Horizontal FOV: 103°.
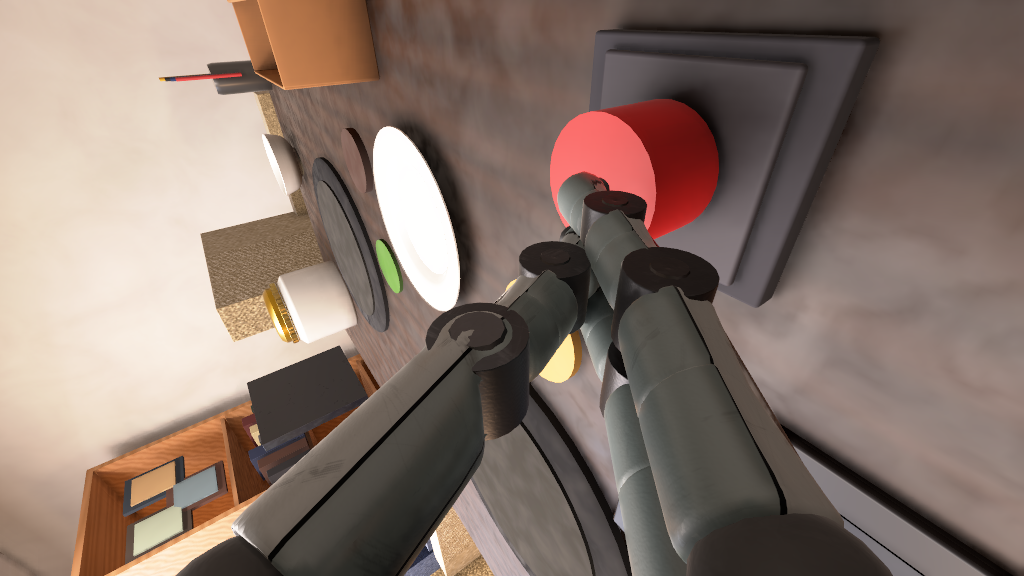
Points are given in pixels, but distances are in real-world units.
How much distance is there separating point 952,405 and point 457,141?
34.5cm

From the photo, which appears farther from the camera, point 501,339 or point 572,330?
point 572,330

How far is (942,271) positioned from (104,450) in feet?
11.65

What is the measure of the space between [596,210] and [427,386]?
0.06m

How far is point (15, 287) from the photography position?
1874mm

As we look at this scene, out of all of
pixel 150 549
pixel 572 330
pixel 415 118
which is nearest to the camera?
pixel 572 330

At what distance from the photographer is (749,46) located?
0.471ft

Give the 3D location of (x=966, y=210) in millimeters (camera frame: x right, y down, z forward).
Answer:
(139, -24, 124)

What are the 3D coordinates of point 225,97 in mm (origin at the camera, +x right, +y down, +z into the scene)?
(-1414, -940, 2011)

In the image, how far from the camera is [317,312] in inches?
43.69

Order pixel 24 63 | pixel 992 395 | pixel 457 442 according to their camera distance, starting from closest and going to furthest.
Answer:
pixel 457 442 < pixel 992 395 < pixel 24 63

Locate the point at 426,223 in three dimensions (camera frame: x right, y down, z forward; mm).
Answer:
(-101, -76, 479)

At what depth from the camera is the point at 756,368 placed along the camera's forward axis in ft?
0.66

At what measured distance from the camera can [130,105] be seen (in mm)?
1829

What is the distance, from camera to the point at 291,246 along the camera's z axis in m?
1.51

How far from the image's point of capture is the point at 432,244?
48.7 centimetres

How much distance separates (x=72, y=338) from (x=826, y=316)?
3.06 meters

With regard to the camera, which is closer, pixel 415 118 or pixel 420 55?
pixel 420 55

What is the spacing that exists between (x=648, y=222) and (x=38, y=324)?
2.99 metres

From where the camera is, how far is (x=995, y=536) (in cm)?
14.6

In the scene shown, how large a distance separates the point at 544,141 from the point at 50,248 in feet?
8.85

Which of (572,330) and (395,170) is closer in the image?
(572,330)

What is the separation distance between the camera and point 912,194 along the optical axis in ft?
0.44
